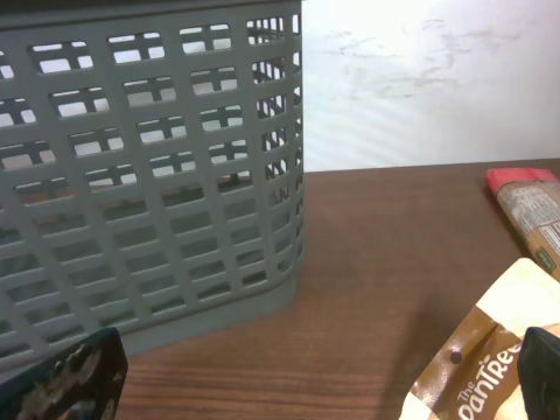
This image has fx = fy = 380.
Operator: Tapping the brown snack bag at pixel <467, 386> on its left edge sends it which way, away from the centre or toward the centre of the image?
Robot: away from the centre
Operator: In photo terms, if a rope tied to the brown snack bag at pixel <467, 386> is pulled leftwards, does the brown snack bag at pixel <467, 386> move toward the centre or away from the centre?
Robot: toward the centre
